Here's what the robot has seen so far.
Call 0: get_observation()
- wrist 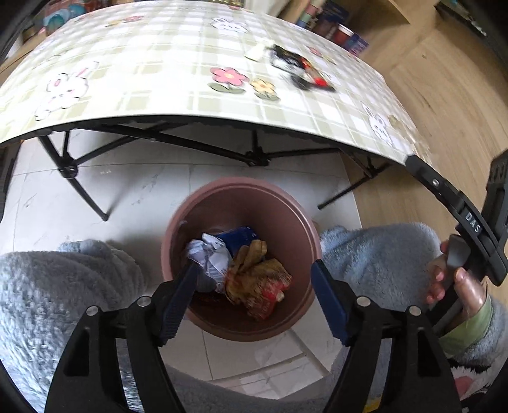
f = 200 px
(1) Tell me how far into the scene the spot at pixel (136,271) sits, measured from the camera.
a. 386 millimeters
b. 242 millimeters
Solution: a. 386 millimeters
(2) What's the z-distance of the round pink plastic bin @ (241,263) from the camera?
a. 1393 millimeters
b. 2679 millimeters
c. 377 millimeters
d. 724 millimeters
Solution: c. 377 millimeters
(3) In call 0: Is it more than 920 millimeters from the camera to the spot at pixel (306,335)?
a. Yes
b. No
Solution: b. No
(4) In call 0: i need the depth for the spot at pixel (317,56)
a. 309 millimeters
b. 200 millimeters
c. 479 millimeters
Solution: a. 309 millimeters
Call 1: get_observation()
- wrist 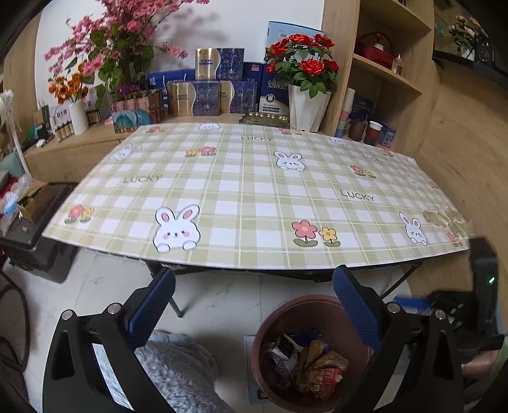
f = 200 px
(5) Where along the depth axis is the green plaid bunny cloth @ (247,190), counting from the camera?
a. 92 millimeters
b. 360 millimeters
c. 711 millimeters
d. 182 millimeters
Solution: b. 360 millimeters
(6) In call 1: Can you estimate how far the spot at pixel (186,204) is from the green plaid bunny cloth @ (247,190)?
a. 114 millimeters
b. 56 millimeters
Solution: a. 114 millimeters
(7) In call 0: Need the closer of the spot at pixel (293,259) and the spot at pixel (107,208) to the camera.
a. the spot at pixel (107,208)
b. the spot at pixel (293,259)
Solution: b. the spot at pixel (293,259)
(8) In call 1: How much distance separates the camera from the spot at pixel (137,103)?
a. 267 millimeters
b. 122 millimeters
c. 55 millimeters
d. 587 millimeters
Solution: d. 587 millimeters
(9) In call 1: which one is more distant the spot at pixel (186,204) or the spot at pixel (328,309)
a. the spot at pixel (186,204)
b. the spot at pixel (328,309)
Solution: b. the spot at pixel (328,309)
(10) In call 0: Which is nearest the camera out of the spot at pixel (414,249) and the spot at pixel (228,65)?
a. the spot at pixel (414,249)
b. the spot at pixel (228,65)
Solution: b. the spot at pixel (228,65)
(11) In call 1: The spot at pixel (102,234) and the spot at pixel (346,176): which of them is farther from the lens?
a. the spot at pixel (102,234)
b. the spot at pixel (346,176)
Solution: b. the spot at pixel (346,176)
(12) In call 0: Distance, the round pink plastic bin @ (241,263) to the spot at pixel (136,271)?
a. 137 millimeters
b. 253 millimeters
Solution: b. 253 millimeters
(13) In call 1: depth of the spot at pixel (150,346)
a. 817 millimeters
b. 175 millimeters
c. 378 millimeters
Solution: b. 175 millimeters
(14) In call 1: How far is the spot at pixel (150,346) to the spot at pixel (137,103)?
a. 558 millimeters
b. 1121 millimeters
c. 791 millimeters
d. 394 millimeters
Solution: c. 791 millimeters
